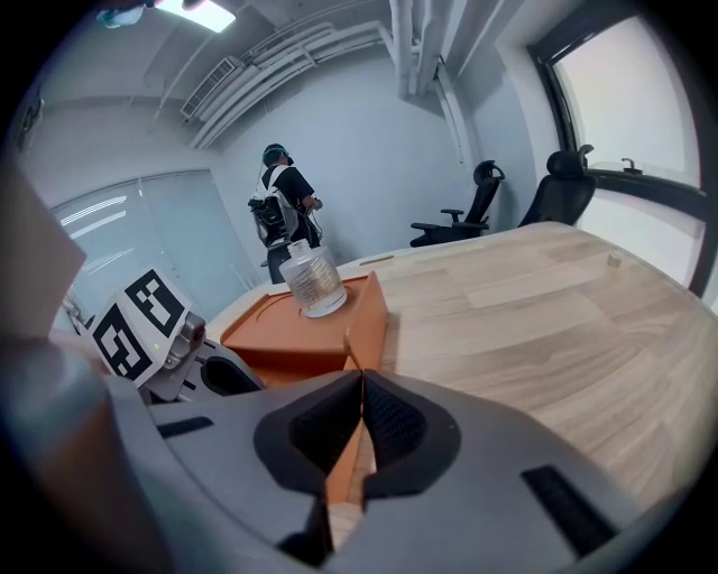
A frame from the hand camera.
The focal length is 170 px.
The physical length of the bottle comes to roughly 10cm.
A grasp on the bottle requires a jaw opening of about 6cm.
